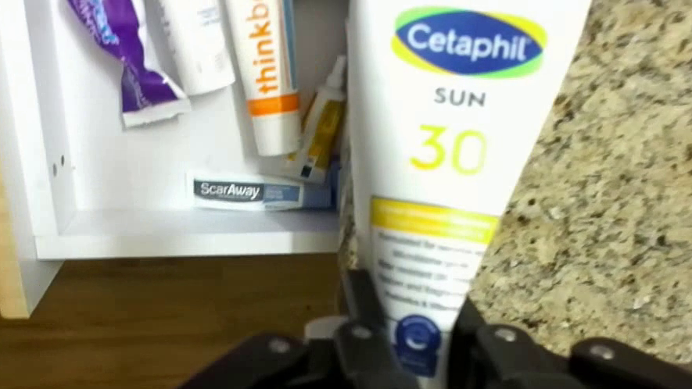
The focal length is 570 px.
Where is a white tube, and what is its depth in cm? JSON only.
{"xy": [199, 63], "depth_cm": 37.3}
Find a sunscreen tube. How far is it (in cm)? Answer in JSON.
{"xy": [273, 40], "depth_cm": 37.3}
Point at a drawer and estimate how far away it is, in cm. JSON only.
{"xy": [78, 178], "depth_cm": 42.4}
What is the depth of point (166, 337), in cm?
134.9
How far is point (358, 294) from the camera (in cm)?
15.0
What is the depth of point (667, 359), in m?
0.40
